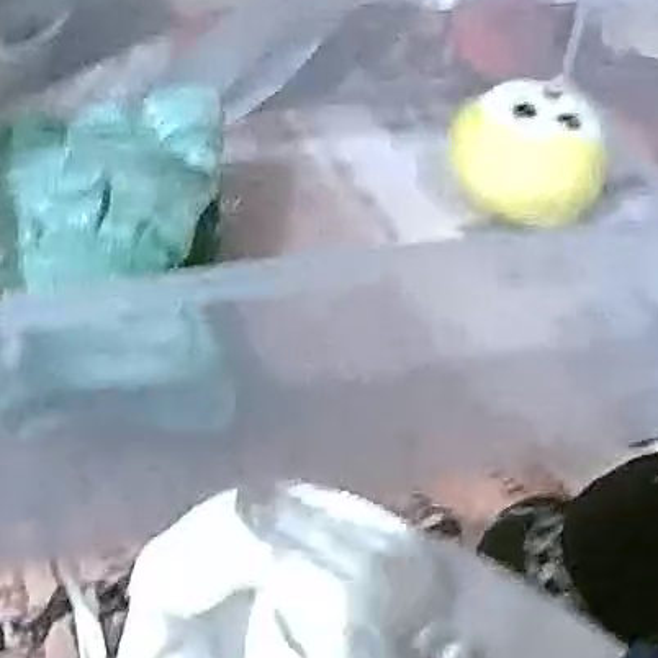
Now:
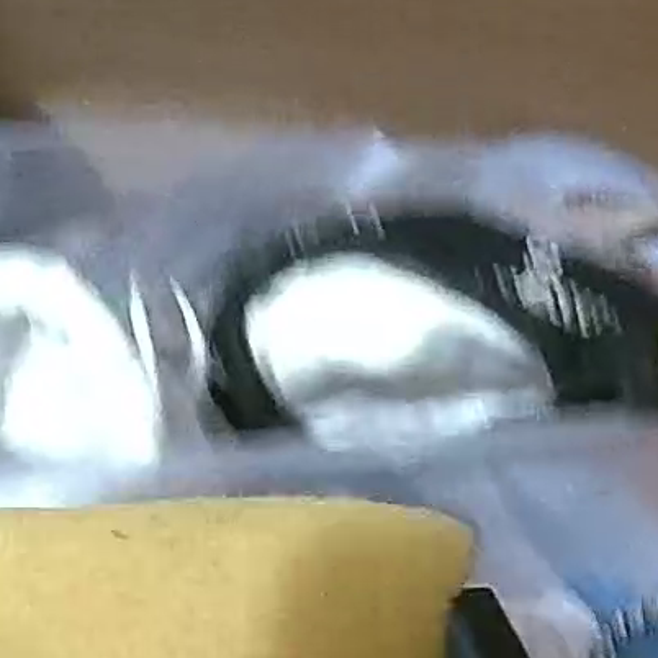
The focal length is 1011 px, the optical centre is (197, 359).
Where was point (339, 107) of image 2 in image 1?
out of view
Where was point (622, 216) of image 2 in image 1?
out of view
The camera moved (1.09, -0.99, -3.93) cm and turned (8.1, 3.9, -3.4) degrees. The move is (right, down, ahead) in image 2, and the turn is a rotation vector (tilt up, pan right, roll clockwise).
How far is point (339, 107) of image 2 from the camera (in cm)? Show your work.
Match in image 1: out of view, so can't triangulate
Estimated depth ~ 46.6 cm
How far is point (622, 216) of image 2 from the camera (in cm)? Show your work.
Match in image 1: out of view, so can't triangulate
Estimated depth ~ 53.5 cm
